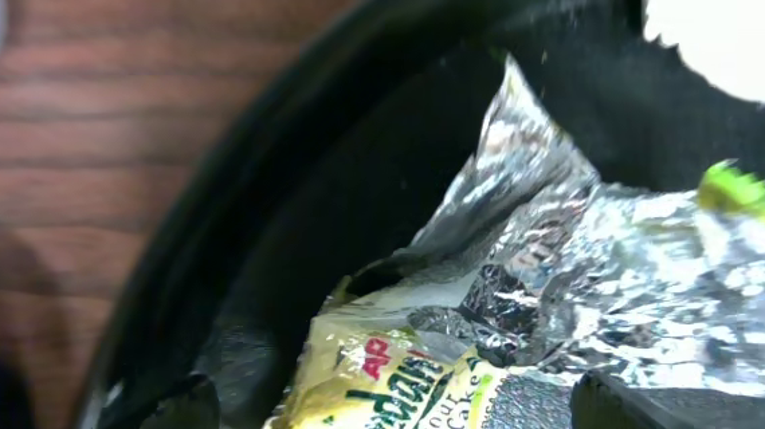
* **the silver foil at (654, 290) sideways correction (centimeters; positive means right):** +5.8
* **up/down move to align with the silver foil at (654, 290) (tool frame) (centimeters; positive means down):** -2.1
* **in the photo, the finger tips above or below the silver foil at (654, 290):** below
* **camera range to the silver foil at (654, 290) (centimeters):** 9.5
